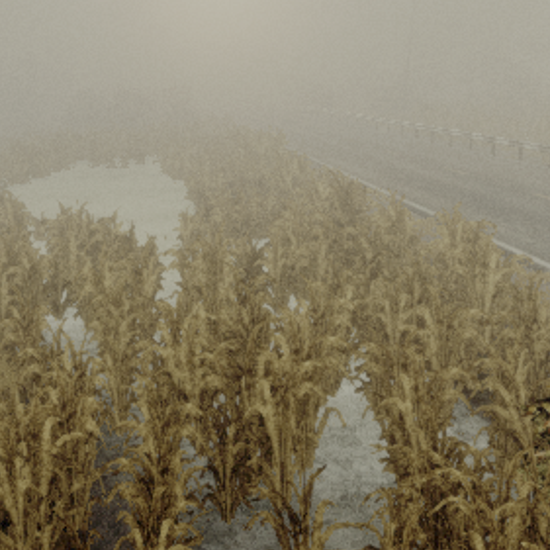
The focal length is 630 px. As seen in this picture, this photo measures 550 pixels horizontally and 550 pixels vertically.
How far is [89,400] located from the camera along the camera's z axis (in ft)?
20.8

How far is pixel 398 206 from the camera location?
12.6 meters

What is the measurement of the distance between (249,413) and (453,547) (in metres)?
2.16

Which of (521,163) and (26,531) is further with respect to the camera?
(521,163)

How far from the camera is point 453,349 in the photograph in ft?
28.1

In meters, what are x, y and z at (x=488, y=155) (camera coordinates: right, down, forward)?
(9.35, -5.47, 28.46)

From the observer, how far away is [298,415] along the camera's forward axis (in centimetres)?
756

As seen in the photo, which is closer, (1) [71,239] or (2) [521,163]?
(1) [71,239]

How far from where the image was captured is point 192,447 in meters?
8.54

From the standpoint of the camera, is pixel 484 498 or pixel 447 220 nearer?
pixel 484 498

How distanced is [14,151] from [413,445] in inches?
1119

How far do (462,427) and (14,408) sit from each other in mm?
5775

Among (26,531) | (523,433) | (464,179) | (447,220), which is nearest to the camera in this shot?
(26,531)

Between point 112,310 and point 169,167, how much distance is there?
2127cm

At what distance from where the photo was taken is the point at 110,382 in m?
8.42

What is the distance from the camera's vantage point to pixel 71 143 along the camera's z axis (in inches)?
1345

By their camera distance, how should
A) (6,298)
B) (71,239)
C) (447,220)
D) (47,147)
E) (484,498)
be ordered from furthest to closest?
1. (47,147)
2. (71,239)
3. (447,220)
4. (6,298)
5. (484,498)

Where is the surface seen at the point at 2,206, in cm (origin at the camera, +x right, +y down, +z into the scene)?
(-820, -209, 1797)

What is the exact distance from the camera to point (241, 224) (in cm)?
1741
